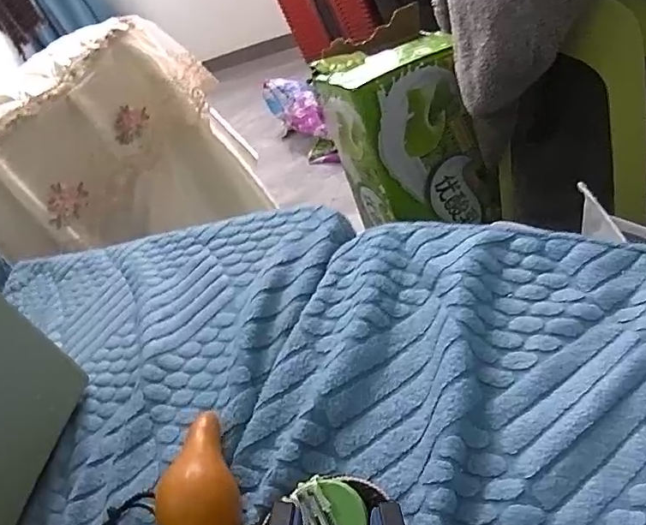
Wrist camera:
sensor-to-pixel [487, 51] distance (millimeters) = 471
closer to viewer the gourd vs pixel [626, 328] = gourd
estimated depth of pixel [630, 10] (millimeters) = 359
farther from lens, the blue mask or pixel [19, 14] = Blue mask not found
